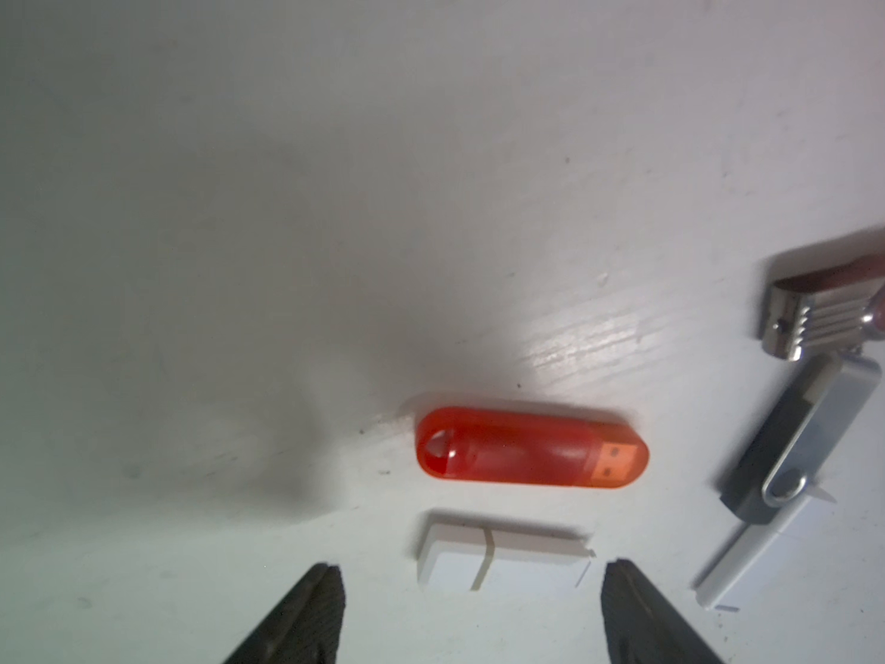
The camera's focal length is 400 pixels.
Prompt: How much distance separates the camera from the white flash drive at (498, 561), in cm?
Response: Looks like 12.0 centimetres.

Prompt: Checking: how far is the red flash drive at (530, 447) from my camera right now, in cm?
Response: The depth is 10.2 centimetres.

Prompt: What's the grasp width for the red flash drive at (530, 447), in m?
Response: roughly 0.018 metres

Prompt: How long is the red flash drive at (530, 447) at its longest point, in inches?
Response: close to 2.5 inches

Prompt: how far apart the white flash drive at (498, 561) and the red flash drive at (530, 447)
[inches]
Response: It's about 1.6 inches.

